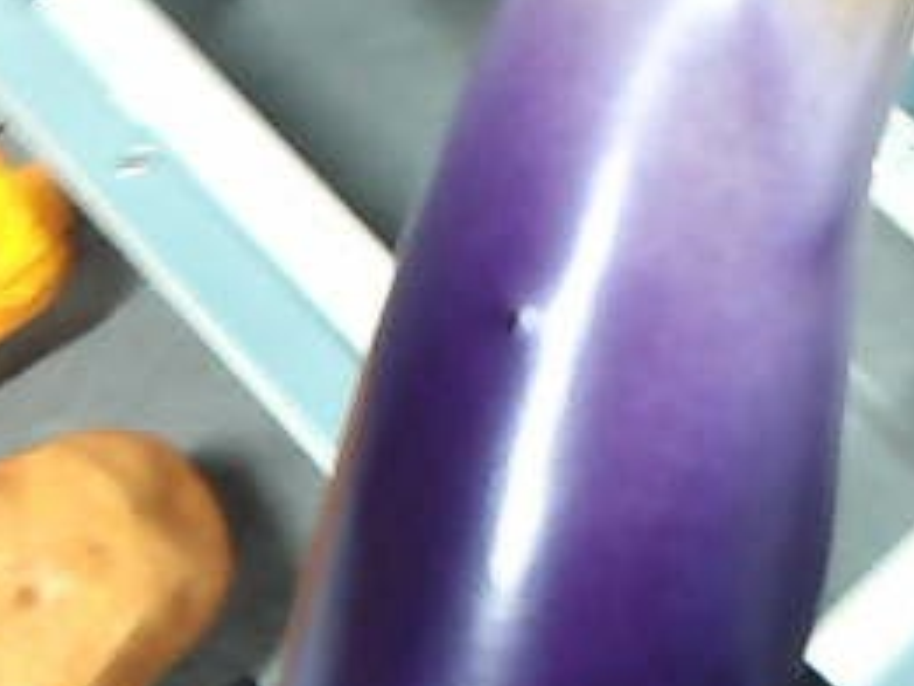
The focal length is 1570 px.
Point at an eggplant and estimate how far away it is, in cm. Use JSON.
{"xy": [586, 558], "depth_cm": 8.6}
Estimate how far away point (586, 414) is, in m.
0.086
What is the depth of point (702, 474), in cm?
8.8
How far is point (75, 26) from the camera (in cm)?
39.1
